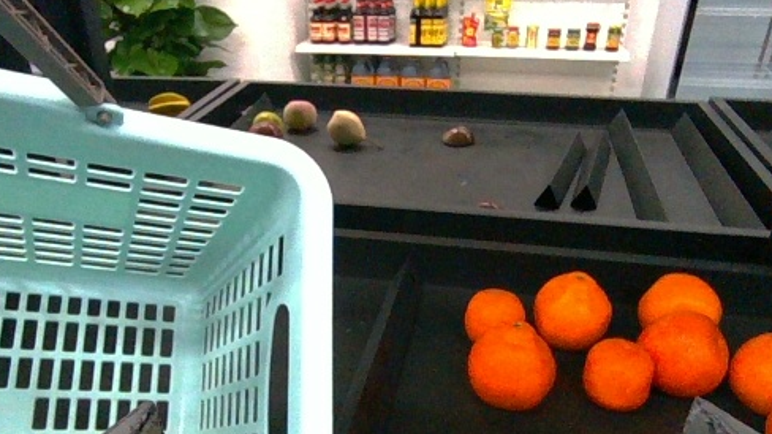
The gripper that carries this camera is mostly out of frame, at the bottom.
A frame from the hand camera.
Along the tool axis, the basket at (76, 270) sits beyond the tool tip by 324 millimeters.
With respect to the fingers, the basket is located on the left.
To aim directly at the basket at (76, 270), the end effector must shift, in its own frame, down.
